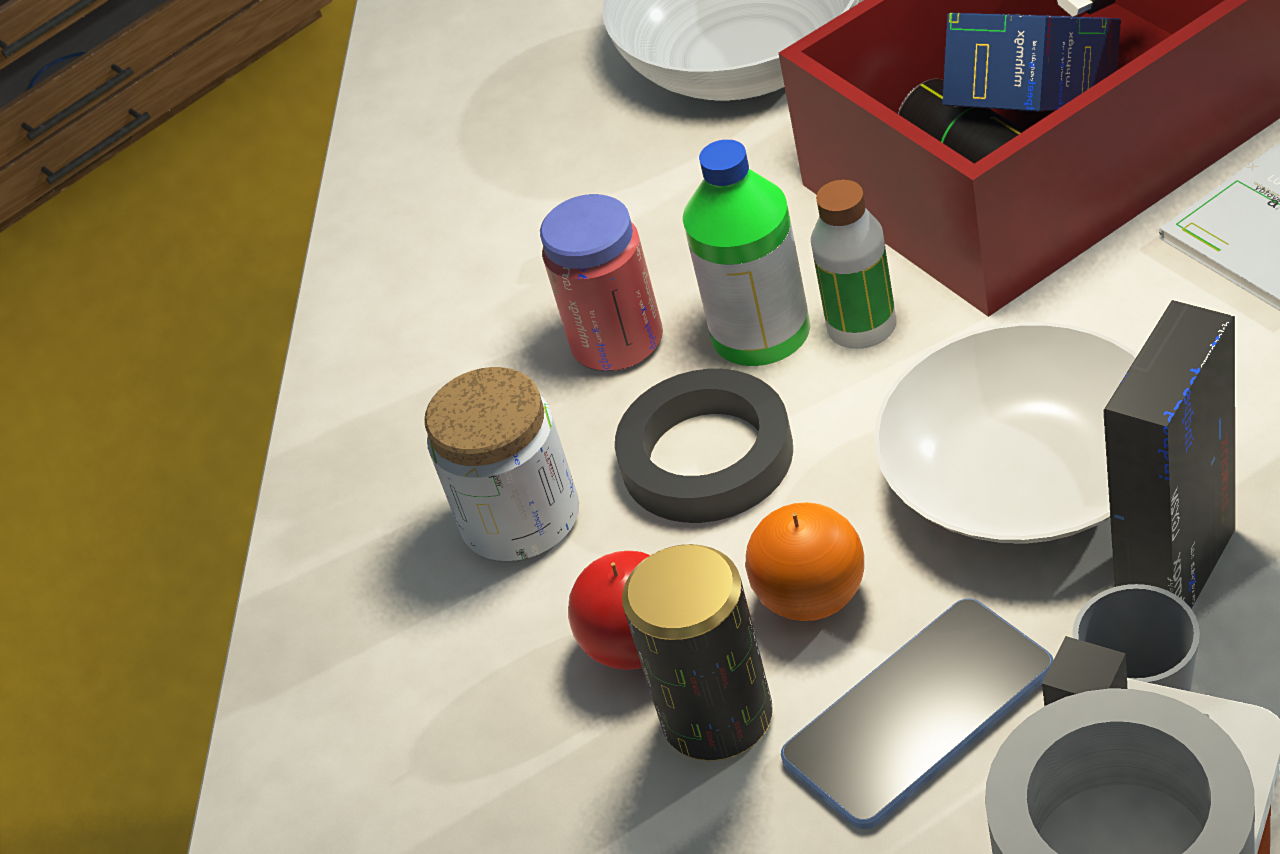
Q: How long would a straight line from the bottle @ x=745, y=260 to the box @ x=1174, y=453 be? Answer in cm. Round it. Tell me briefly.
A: Around 35 centimeters, point to point.
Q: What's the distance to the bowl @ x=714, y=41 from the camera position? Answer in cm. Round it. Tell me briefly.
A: Around 173 centimeters.
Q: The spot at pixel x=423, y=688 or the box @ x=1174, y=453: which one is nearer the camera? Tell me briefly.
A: Going with the box @ x=1174, y=453.
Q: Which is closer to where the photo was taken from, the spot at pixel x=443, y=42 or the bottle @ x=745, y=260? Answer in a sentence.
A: The closer one is the bottle @ x=745, y=260.
